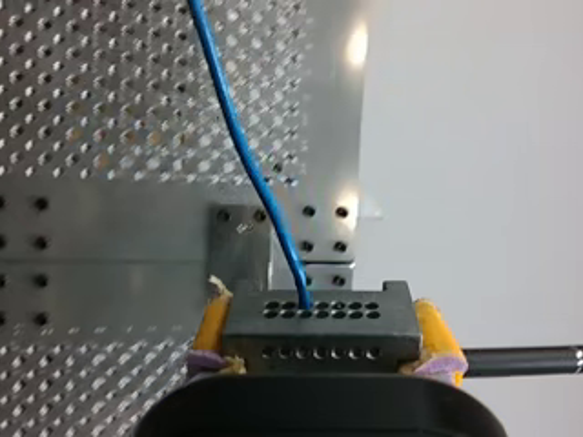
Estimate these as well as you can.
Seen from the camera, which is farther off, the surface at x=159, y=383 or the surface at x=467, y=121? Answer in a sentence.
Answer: As for the surface at x=159, y=383 and the surface at x=467, y=121, the farther away is the surface at x=467, y=121.
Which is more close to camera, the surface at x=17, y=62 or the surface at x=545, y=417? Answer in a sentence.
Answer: Weighing the surface at x=17, y=62 against the surface at x=545, y=417 for camera distance, the nearer is the surface at x=17, y=62.
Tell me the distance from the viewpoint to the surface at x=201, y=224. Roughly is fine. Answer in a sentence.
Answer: Seen from the camera, the surface at x=201, y=224 lies at a depth of 46 cm.
